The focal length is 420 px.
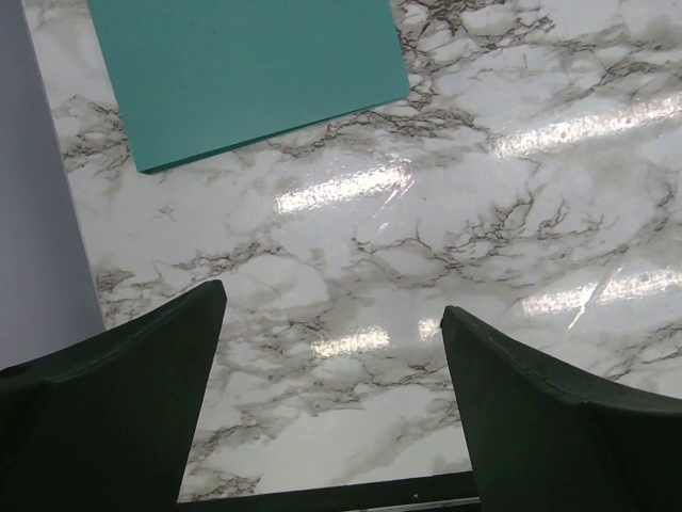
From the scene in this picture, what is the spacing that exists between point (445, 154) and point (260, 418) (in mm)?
284

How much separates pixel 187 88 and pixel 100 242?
16.1 centimetres

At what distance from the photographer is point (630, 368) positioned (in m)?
0.337

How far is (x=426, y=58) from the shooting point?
0.328 m

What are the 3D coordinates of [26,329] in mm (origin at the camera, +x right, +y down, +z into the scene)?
(-264, 56, 343)

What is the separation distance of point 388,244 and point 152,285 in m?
0.217

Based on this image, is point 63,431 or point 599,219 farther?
point 599,219

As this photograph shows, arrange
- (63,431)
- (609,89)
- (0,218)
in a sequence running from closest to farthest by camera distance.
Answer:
(63,431), (609,89), (0,218)

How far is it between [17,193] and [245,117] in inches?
8.23

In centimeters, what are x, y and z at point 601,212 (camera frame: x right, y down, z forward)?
(20.3, -3.8, 32.6)

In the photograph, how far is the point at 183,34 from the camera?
0.341 m

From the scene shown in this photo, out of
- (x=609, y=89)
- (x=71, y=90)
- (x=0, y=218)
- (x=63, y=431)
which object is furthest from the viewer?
(x=71, y=90)

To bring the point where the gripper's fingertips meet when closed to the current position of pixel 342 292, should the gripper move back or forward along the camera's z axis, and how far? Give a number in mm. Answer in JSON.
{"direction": "forward", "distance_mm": 210}

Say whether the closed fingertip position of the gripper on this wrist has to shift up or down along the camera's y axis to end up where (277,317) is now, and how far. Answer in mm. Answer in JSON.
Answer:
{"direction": "down", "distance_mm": 31}

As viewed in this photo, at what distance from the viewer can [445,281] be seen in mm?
347

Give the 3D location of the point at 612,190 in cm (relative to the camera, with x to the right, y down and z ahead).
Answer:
(21.0, -5.5, 32.3)

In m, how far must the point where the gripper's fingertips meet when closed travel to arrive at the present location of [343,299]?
0.211

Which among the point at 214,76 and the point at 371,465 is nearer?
the point at 214,76

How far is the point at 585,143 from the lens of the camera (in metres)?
0.321

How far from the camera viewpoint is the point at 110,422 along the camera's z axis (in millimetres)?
83

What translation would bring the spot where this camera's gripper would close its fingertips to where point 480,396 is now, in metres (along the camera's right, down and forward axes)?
(0.042, 0.016, -0.041)

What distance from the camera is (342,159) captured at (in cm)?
34.5

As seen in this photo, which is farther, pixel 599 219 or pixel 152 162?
pixel 152 162

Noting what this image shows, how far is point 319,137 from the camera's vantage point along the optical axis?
345 mm

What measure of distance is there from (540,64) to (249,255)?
28.0 centimetres

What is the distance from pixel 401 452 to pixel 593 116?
0.319 m

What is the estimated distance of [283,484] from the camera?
0.388m
